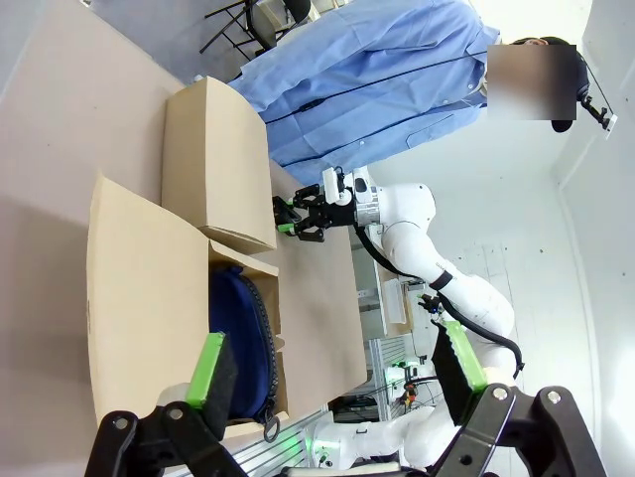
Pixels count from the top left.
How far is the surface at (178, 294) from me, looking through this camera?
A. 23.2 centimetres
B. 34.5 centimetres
B
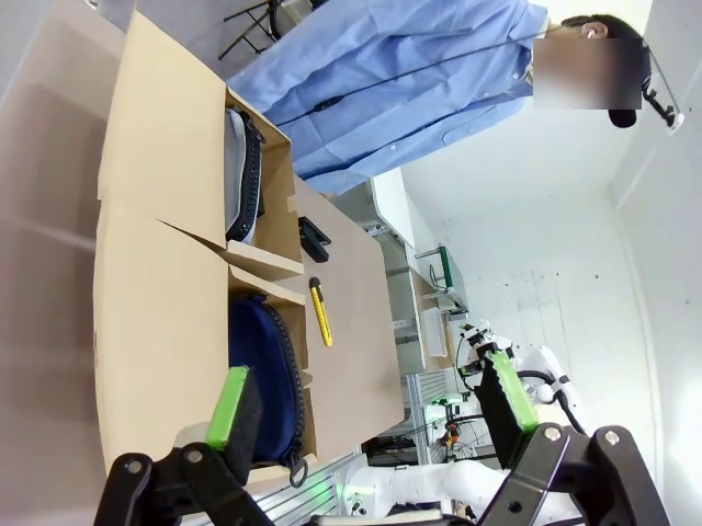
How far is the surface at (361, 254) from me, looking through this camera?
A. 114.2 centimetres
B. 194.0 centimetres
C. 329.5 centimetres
A
